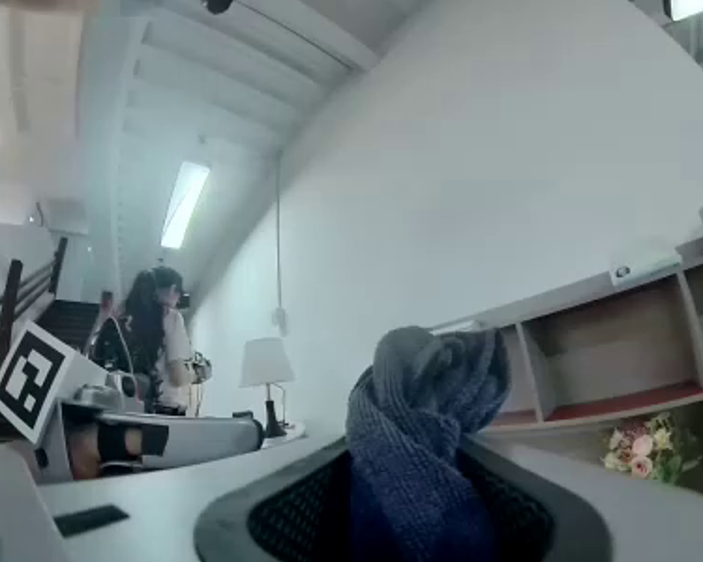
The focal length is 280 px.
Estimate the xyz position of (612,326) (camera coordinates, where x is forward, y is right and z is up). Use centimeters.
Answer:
(43.4, 54.2, -9.3)

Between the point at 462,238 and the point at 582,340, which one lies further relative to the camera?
the point at 462,238

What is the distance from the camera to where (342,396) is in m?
1.092

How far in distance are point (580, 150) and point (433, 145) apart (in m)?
0.495

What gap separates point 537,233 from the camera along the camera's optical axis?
1.960 feet

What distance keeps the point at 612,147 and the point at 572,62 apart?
32.2 centimetres

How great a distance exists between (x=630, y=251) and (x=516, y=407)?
0.439m

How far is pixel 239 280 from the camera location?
224.4cm

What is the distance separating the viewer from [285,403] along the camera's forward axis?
143.0 centimetres

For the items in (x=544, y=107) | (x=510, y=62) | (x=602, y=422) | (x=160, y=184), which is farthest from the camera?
(x=160, y=184)

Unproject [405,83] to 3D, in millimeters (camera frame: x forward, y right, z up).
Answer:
(1096, 206, 876)

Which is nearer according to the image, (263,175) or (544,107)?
(544,107)

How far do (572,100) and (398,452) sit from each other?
91.2 centimetres

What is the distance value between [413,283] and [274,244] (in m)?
1.142

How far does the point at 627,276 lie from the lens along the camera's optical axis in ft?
1.119

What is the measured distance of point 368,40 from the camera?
1.381 meters

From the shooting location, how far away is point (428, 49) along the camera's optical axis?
1025mm

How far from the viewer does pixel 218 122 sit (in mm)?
1799

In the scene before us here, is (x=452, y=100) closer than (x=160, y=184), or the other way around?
(x=452, y=100)

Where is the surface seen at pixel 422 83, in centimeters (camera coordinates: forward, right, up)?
(101.3, 26.0, 82.1)

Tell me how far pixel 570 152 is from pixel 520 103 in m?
0.243

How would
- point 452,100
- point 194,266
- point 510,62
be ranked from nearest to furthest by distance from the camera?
point 510,62
point 452,100
point 194,266

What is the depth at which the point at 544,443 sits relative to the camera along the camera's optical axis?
0.493 meters
